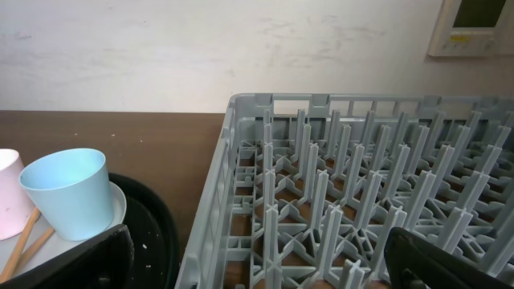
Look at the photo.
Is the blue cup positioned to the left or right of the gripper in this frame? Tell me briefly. Left!
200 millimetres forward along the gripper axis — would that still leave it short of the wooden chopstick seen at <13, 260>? nope
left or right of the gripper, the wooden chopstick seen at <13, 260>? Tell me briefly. I'm going with left.
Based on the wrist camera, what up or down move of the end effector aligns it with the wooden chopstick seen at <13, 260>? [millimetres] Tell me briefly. Around 131 millimetres down, I think.
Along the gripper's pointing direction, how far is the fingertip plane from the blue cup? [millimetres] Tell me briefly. Looks like 182 millimetres.
